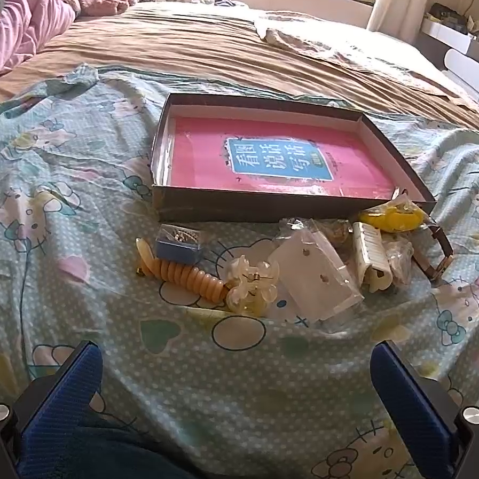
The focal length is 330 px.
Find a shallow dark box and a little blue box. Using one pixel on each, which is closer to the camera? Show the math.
Shallow dark box: at (288, 212), depth: about 30.0 cm
Little blue box: at (179, 244), depth: about 23.6 cm
Depths: 23.6 < 30.0
Closer to the camera: little blue box
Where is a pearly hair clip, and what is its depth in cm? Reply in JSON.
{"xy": [251, 284], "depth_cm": 23.4}
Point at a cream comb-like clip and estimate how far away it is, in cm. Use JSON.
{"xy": [371, 254], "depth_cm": 24.9}
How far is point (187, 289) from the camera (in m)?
0.25
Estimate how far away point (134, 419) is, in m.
0.20
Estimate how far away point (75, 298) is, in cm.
22.8
